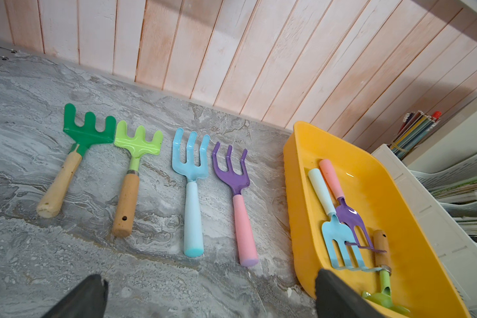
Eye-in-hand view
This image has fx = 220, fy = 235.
> Gripper needs to line up with the purple rake at pixel (231, 174). Right or left?
A) right B) left
A)
> which direction does the dark-green rake at pixel (86, 129) need to be dragged to reach the back-row pale-blue rake at pixel (191, 159), right or left?
A) right B) left
A)
> Going sideways, which direction moves the gripper away from the lime-green rake at pixel (138, 141): right or left?
A) right B) left
A)
